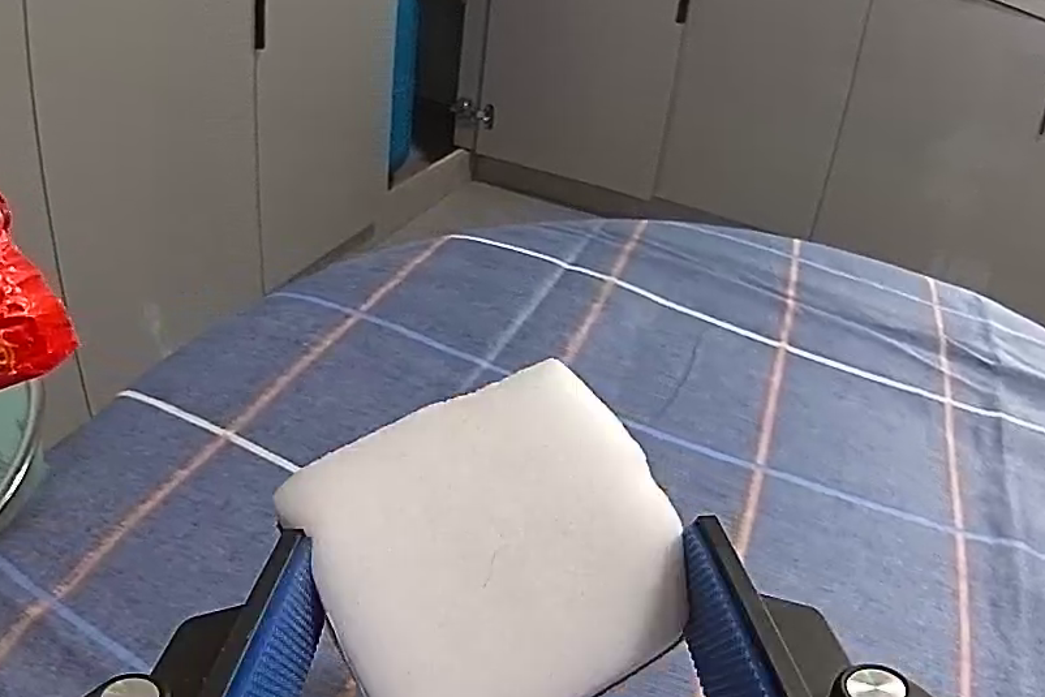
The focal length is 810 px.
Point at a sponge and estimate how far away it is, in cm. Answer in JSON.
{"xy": [494, 558], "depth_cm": 11.5}
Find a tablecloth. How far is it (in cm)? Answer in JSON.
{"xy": [957, 473], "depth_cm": 30.4}
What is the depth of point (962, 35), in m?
1.334
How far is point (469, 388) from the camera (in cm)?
31.8
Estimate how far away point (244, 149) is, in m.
1.145
